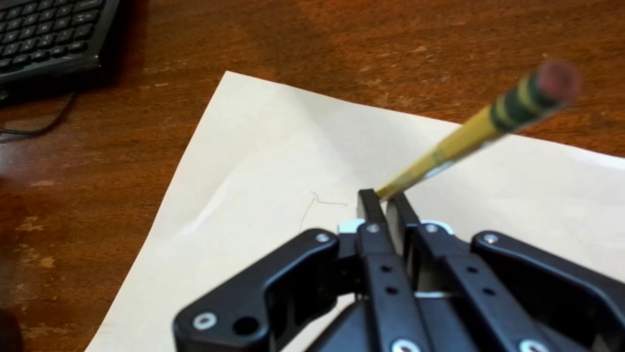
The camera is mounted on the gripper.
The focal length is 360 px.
What distance is the spot at column 130, row 195 from the camera at? Give it in centimeters.
Answer:
In camera coordinates, the spot at column 130, row 195 has a depth of 27.0 cm.
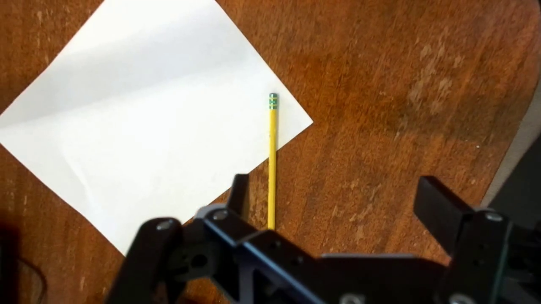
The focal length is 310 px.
What distance is the white paper sheet seen at column 139, row 118 from the camera at? Give it in centimeters.
Answer:
In camera coordinates, the white paper sheet seen at column 139, row 118 has a depth of 32.9 cm.
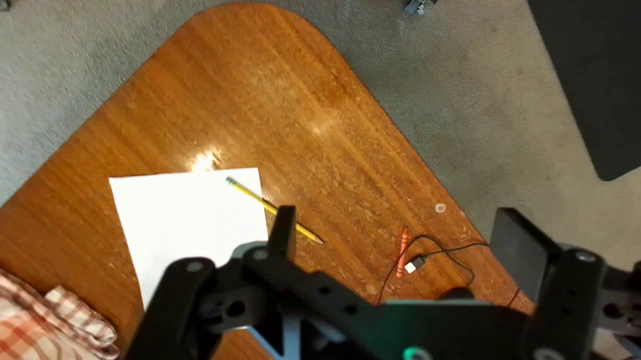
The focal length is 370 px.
What distance is the pencil seen at column 252, row 195 from the camera at? Give it in centimeters.
Answer:
In camera coordinates, the pencil seen at column 252, row 195 has a depth of 53.4 cm.
